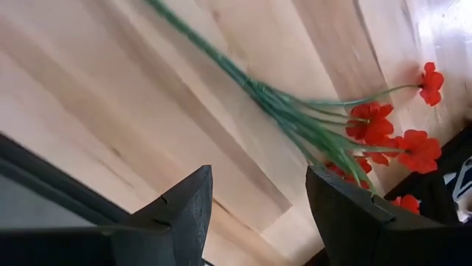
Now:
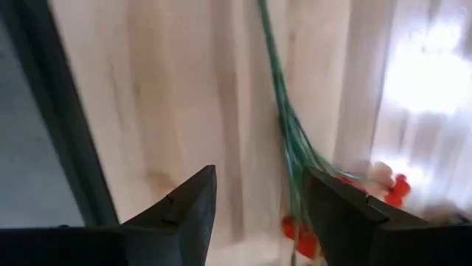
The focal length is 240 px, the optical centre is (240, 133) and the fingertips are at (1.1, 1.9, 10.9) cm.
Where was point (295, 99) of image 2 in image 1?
[257, 67]
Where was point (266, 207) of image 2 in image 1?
[293, 169]
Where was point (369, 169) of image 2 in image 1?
[386, 80]
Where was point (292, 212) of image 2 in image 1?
[328, 159]
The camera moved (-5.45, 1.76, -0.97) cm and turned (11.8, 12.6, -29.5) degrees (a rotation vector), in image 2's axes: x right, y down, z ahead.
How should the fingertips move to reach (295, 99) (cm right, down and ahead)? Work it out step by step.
Same point in image 1: (257, 67)
Lens distortion: small
Without the rotation = (257, 67) rotated by (-11.8, -12.6, 29.5) degrees = (223, 119)
Disparity in x = 223 - 295 = -72 px
Pixels from centre = 223 - 240 = -17 px
Depth = (focal length · move right - pixels from centre · move ahead) / disparity = (240 · (-5.45) - (-17) · (-0.97)) / (-72) = (-1308 - 16.49) / (-72) = -1324.49 / (-72) = 18.4 cm
Right of the camera = (x - centre x) · depth / focal length = (295 - 240) · 18.4 / 240 = 4.2 cm
Down from the camera = (y - centre y) · depth / focal length = (99 - 133) · 18.4 / 240 = -2.6 cm
Offset = (right, down, depth) - fingertips = (4.2, -2.6, 18.4) - (1.1, 1.9, 10.9) = (3.1, -4.5, 7.5) cm
Between the fingers? no
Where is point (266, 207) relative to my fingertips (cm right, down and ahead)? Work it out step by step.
Same point in image 1: (293, 169)
Lens distortion: small
Without the rotation = (293, 169) rotated by (-11.8, -12.6, 29.5) degrees = (205, 228)
Disparity in x = 205 - 266 = -61 px
Pixels from centre = 205 - 240 = -35 px
Depth = (focal length · move right - pixels from centre · move ahead) / disparity = (240 · (-5.45) - (-35) · (-0.97)) / (-61) = (-1308 - 33.95) / (-61) = -1341.95 / (-61) = 22.0 cm
Right of the camera = (x - centre x) · depth / focal length = (266 - 240) · 22.0 / 240 = 2.4 cm
Down from the camera = (y - centre y) · depth / focal length = (207 - 133) · 22.0 / 240 = 6.8 cm
Offset = (right, down, depth) - fingertips = (2.4, 6.8, 22.0) - (1.1, 1.9, 10.9) = (1.3, 4.9, 11.1) cm
Between the fingers? no
